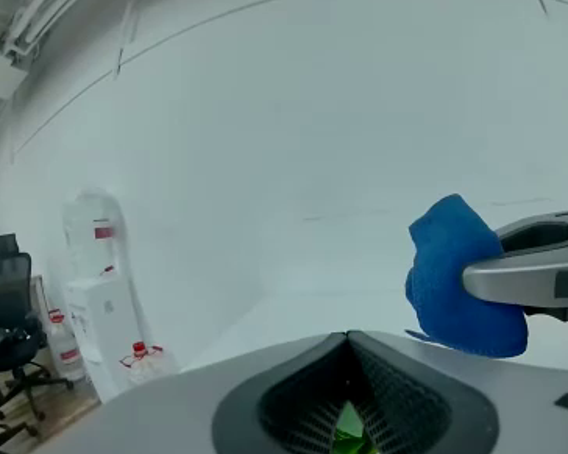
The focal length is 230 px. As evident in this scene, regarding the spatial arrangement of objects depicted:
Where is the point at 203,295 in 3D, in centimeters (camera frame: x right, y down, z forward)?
(-40.0, 33.3, 114.9)

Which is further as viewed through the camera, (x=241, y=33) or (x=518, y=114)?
(x=241, y=33)

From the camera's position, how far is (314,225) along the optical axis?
3.033 ft

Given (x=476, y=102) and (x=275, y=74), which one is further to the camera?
(x=275, y=74)

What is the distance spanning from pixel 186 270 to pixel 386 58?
51.56 inches

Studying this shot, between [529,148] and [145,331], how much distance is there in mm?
2148

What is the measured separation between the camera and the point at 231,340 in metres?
0.674

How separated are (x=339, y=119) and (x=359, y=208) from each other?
359 millimetres

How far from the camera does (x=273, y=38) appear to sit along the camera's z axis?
2.975ft

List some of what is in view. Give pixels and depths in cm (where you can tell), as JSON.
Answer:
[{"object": "water dispenser", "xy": [94, 276]}, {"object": "white wall", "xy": [353, 138], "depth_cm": 83.5}]

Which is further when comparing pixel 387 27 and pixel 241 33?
pixel 241 33

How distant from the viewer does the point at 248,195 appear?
39.85 inches

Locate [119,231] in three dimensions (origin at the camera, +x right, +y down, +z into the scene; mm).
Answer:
(-979, 30, 1323)

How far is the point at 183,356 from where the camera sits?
1.247m

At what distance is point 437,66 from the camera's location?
0.679 metres

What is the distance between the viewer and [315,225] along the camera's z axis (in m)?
0.922

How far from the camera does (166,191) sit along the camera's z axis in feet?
3.851

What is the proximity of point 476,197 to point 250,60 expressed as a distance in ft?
3.708
